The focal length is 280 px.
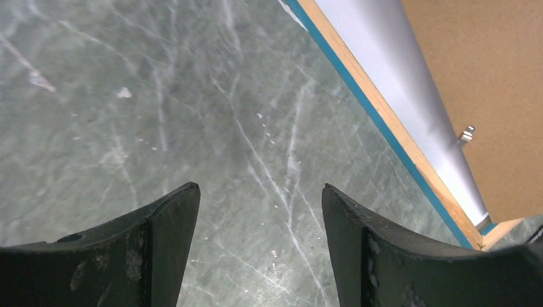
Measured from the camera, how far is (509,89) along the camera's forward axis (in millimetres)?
216

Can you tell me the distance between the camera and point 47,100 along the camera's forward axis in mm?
265

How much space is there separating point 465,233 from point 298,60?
256 mm

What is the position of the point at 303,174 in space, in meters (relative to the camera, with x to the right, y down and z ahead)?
(0.034, 0.021, 0.292)

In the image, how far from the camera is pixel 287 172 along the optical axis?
291 mm

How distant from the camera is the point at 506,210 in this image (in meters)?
0.27

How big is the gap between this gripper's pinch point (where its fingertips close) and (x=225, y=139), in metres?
0.14

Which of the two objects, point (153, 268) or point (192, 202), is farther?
point (192, 202)

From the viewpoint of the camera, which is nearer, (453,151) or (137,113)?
(137,113)

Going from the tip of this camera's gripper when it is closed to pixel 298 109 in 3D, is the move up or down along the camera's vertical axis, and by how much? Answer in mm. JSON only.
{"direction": "up", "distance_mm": 66}

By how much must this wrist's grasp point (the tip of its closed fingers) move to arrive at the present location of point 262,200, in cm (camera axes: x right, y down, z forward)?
(-0.3, 3.0, 13.9)

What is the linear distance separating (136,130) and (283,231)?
7.14 inches

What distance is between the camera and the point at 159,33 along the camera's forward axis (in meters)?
0.28

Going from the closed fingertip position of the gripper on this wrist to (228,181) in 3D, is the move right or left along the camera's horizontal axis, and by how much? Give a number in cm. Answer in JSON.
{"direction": "left", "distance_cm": 3.7}

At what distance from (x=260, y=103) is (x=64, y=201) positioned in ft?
0.71

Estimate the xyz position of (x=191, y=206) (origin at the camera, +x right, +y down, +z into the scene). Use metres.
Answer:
(-0.039, 0.025, 0.135)

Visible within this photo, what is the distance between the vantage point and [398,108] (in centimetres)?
30.1

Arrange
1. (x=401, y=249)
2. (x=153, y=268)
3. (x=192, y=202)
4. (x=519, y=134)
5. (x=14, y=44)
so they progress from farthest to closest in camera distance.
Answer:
(x=14, y=44) > (x=519, y=134) > (x=192, y=202) > (x=153, y=268) > (x=401, y=249)

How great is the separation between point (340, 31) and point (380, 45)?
1.83 inches

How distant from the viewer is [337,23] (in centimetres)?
29.3

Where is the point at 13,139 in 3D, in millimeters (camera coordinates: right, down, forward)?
(-247, -15, 263)

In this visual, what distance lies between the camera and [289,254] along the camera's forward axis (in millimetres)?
292

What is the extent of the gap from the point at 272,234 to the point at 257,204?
1.41 inches

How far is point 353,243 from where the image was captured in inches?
3.65

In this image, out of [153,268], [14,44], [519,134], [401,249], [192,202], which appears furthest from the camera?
[14,44]

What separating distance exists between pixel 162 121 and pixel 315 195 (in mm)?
174

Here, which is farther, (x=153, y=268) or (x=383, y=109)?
(x=383, y=109)
